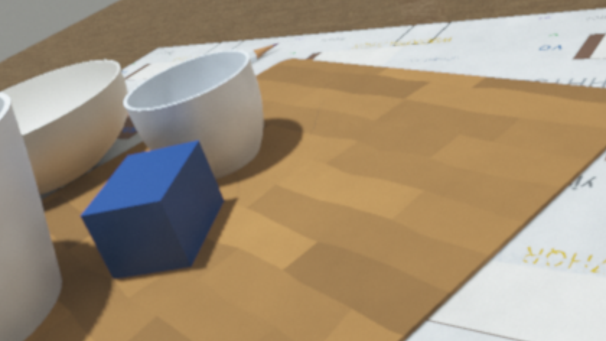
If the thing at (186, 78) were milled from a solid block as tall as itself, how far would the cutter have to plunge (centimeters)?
5

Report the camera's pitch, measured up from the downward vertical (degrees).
64

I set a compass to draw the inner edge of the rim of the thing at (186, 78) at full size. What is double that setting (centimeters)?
7

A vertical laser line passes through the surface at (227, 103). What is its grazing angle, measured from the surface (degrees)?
2

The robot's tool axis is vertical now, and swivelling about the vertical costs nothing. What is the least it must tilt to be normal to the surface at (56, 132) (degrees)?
87

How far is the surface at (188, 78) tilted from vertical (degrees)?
2

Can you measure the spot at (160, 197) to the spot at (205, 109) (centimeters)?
7

